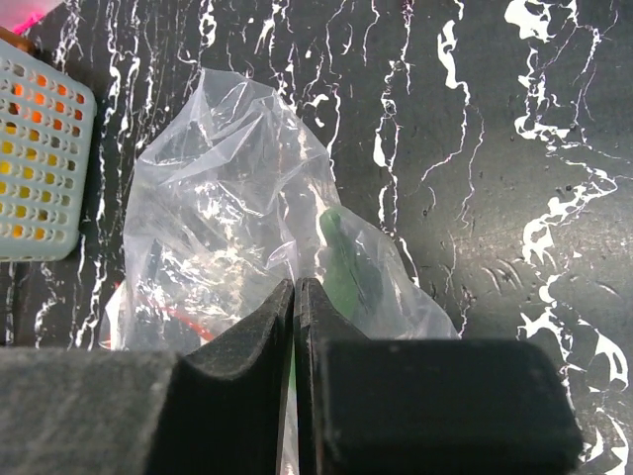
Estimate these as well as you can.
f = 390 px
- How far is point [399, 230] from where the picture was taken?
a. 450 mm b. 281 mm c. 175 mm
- b
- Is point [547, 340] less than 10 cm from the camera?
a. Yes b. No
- b
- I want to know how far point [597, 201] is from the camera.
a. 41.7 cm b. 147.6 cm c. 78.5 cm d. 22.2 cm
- d
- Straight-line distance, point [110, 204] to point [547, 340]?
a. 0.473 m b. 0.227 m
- a
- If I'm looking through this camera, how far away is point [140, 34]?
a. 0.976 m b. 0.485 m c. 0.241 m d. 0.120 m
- b
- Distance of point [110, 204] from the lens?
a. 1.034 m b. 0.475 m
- b
